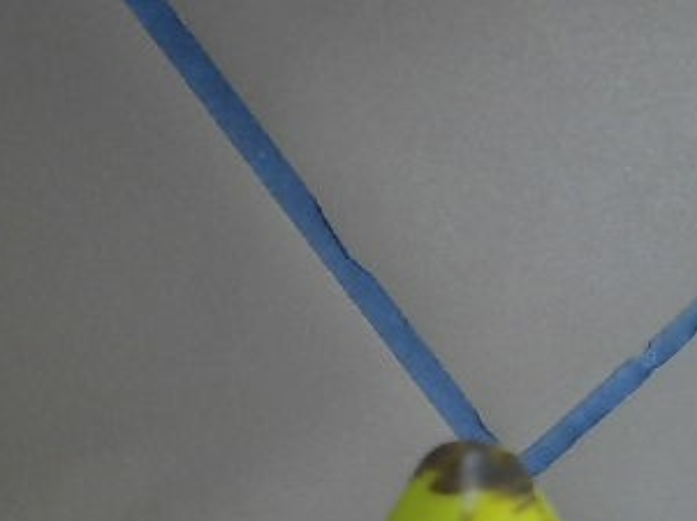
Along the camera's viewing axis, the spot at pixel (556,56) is 13.7 inches out.
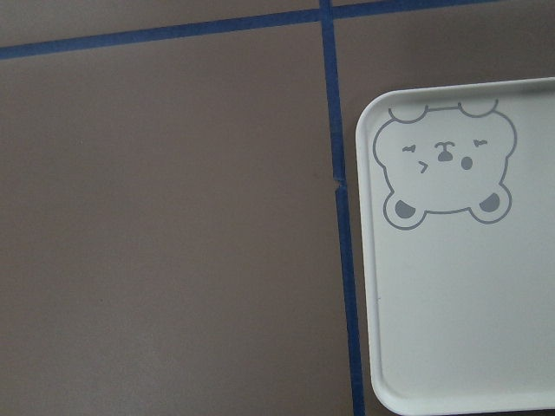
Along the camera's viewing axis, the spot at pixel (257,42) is 12.6 inches out.
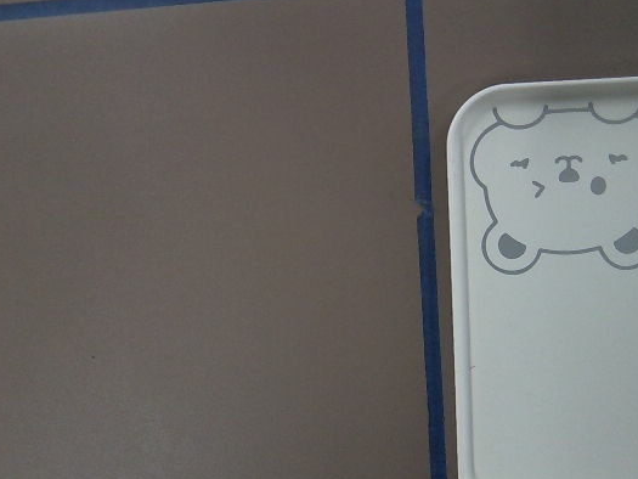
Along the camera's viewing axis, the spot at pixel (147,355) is 14.1 inches out.
